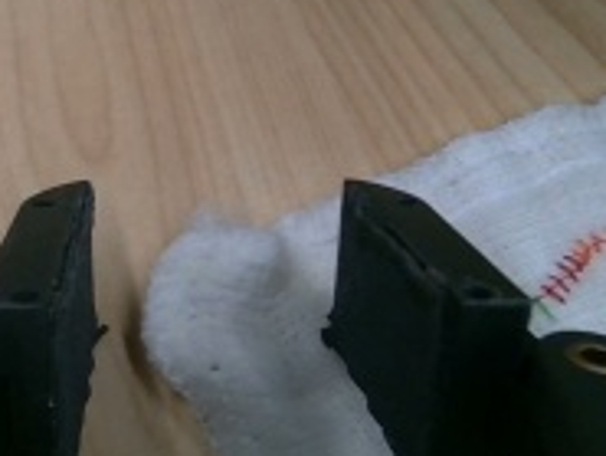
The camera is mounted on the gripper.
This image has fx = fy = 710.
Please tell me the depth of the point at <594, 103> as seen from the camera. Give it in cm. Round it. Around 15 cm.
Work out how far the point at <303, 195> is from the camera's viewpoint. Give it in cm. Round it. Close to 13 cm.
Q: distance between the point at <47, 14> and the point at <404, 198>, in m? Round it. Just about 0.08 m.
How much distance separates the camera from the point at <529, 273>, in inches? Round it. Roughly 5 in.
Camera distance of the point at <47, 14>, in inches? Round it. It's roughly 5 in from the lens.
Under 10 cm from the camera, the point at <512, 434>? Yes
